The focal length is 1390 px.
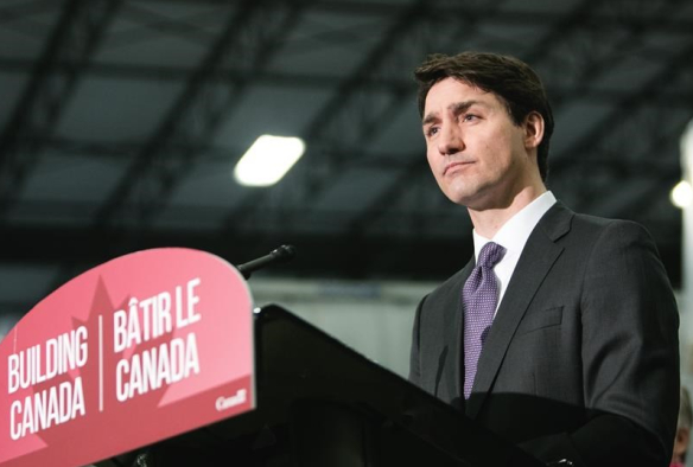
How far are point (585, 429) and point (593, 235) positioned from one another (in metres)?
0.42

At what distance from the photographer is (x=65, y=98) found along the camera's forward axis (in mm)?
15724

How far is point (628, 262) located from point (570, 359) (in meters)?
0.18

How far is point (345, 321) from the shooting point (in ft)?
47.5

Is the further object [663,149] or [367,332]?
[663,149]

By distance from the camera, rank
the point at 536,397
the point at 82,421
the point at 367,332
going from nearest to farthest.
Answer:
1. the point at 82,421
2. the point at 536,397
3. the point at 367,332

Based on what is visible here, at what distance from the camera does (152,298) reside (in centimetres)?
173

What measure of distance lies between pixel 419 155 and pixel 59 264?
5.28 m

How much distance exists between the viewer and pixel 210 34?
15.3 m

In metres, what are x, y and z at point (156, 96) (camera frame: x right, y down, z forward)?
(-2.24, -1.61, 16.30)

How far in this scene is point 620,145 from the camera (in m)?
19.3

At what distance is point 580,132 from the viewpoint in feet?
62.3

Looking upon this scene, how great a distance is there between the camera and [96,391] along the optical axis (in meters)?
1.77

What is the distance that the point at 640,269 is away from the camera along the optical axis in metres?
2.20

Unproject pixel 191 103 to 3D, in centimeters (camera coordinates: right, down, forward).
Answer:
(-187, -157, 1668)

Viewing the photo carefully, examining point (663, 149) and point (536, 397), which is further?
point (663, 149)

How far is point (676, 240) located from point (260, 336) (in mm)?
21134

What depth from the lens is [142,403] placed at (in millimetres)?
1696

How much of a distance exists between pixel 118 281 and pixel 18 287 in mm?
19677

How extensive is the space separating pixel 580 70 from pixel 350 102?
9.31 ft

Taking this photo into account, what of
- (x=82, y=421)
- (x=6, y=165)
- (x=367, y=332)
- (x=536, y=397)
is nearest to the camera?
(x=82, y=421)

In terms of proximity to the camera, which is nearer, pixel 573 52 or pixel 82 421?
pixel 82 421

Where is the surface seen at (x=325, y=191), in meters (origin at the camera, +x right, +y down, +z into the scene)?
(-0.29, -0.59, 19.53)
